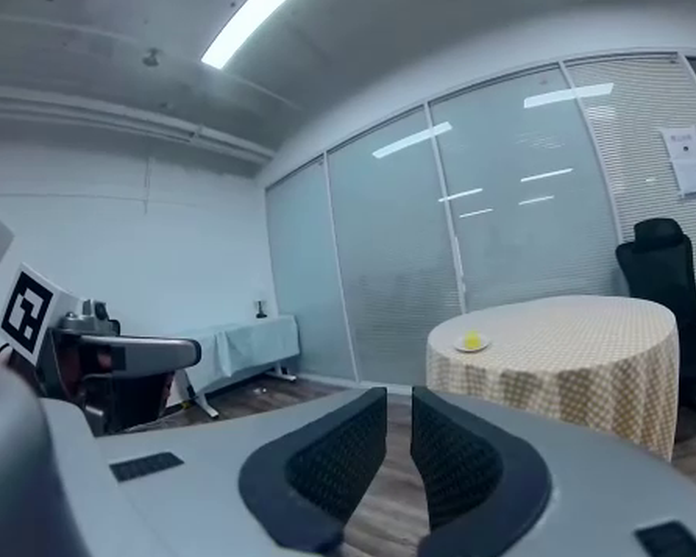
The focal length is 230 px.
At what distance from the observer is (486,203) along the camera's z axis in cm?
134.2

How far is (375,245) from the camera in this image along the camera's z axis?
1.915 m

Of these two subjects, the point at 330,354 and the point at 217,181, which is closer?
the point at 330,354

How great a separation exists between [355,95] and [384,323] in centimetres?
213.4

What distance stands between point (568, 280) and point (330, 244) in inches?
76.06

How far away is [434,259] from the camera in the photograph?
5.280 ft

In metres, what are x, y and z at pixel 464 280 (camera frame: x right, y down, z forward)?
(0.792, 0.014, 1.488)

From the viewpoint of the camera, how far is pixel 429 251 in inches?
63.96

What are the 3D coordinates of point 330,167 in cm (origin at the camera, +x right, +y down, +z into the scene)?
(-19.8, -105.7, 217.0)

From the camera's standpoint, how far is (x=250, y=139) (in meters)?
2.702

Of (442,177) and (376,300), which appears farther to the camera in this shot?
(376,300)

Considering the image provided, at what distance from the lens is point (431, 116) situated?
4.956 ft

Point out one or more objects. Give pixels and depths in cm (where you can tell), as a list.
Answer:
- corn cob [475, 336]: 68.5 cm
- paper notice [687, 163]
- table [584, 342]: 44.1 cm
- glass wall [522, 236]
- black office chair [674, 286]

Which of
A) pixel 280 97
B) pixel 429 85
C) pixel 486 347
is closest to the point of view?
pixel 486 347

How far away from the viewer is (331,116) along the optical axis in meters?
2.127

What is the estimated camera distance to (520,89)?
3.508ft

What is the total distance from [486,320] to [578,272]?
30.13 inches

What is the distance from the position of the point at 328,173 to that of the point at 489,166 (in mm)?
1453
